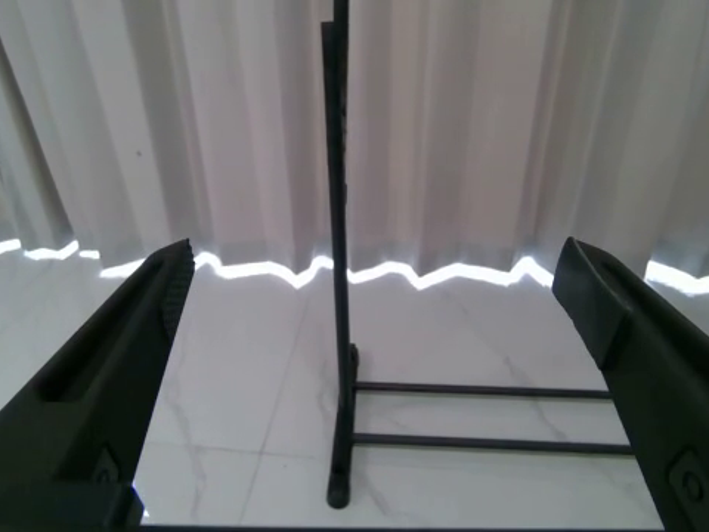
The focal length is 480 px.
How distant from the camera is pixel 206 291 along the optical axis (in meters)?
1.328

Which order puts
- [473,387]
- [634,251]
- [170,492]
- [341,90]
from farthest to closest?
[634,251]
[473,387]
[170,492]
[341,90]

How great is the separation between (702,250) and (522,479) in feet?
2.805

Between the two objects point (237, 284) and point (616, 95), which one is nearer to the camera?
point (616, 95)

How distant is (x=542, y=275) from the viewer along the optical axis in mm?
1358

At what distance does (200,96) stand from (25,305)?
75.6 cm

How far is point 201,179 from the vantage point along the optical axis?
4.328 feet

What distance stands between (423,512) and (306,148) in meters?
0.879

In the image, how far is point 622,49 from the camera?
106.7 cm

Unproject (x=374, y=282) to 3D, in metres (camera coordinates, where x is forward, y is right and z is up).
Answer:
(1.375, 0.052, -0.050)

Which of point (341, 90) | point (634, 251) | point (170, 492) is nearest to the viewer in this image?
point (341, 90)

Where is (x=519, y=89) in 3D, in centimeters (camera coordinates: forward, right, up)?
(112.7, 37.9, 41.0)

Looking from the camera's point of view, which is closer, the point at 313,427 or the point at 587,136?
the point at 313,427

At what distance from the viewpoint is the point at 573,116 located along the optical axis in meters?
1.160

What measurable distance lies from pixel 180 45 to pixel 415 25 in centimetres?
56.2

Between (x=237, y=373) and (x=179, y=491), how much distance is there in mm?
295

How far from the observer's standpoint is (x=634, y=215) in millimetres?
1260

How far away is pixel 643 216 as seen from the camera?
4.122 feet

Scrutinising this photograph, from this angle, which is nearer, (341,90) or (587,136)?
(341,90)

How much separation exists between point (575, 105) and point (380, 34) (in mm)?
488

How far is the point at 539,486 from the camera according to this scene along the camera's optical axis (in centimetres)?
87.0

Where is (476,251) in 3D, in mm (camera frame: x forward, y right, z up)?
(1371, 339, 39)

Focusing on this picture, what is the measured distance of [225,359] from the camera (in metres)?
1.128
